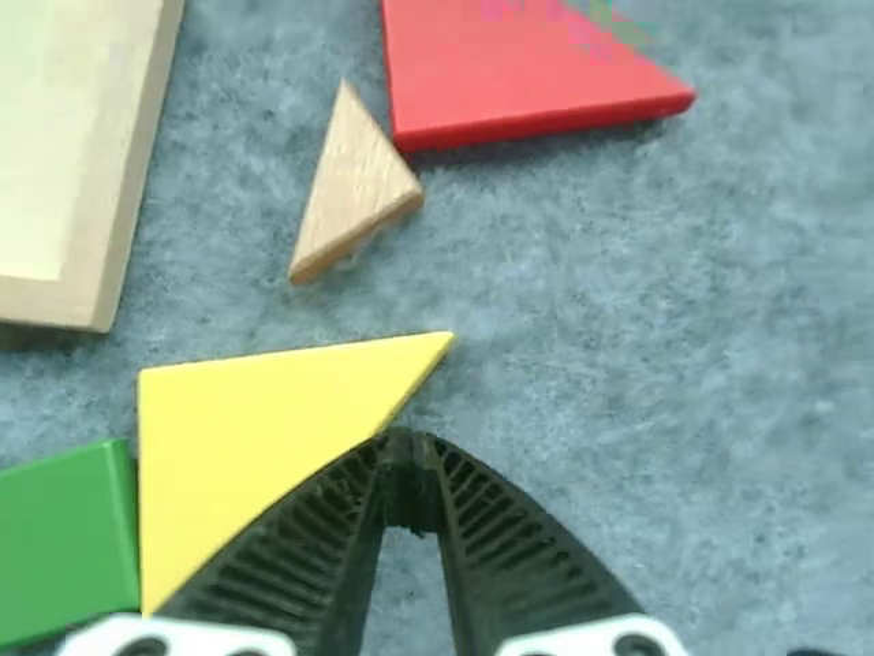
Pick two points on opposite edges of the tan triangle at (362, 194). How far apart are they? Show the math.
Actual span ≈ 2.3 cm
Edge pixels: (314, 181), (414, 208)
Span in pixels = √((414 - 314)² + (208 - 181)²) = 104 px
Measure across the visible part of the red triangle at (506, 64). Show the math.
Actual span ≈ 5.6 cm
Edge pixels: (389, 76), (634, 52)
Span in pixels = √((634 - 389)² + (76 - 52)²) = 246 px
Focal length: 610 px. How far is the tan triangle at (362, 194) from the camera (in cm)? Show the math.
Distance from the camera = focal length · actual span / span in pixels = 610 · 2.3 / 104 = 13.5 cm
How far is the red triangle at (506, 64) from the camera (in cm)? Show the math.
Distance from the camera = focal length · actual span / span in pixels = 610 · 5.6 / 246 = 13.9 cm
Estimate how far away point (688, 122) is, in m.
0.15
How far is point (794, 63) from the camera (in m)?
0.15
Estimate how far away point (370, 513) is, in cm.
10.2
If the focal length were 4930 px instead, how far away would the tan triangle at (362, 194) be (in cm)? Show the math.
Distance from the camera = focal length · actual span / span in pixels = 4930 · 2.3 / 104 = 109.0 cm
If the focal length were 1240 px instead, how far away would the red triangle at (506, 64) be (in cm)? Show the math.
Distance from the camera = focal length · actual span / span in pixels = 1240 · 5.6 / 246 = 28.2 cm
